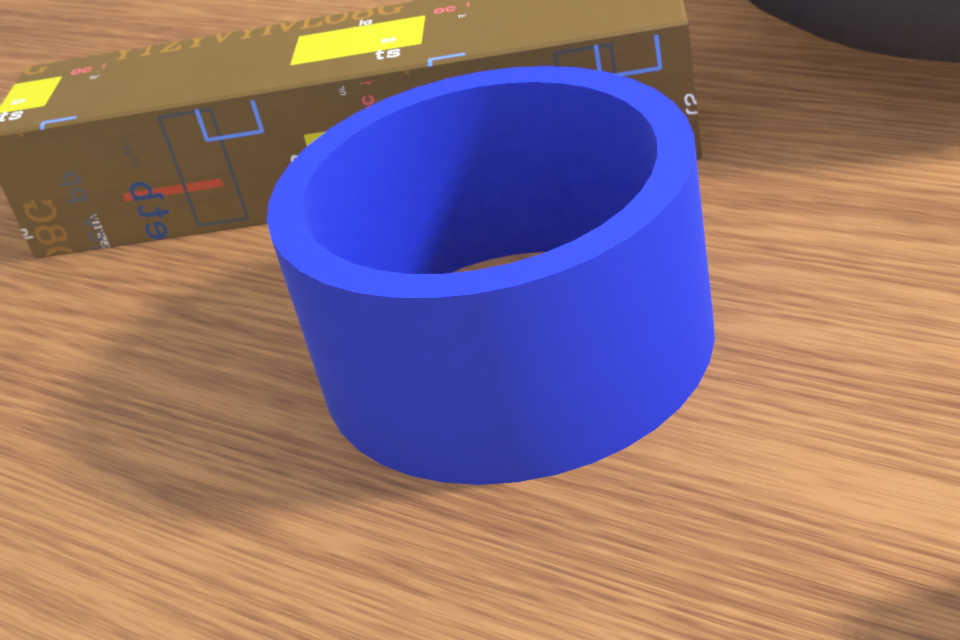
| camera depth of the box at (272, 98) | 0.36 meters. |
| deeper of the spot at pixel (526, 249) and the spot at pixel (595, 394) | The spot at pixel (526, 249). |
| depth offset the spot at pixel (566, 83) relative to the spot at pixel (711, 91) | -0.08 meters. |
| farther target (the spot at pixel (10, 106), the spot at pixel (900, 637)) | The spot at pixel (10, 106). |
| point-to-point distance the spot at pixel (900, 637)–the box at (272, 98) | 0.21 meters. |
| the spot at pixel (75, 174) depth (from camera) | 0.37 meters. |
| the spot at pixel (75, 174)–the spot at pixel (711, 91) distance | 0.18 meters. |
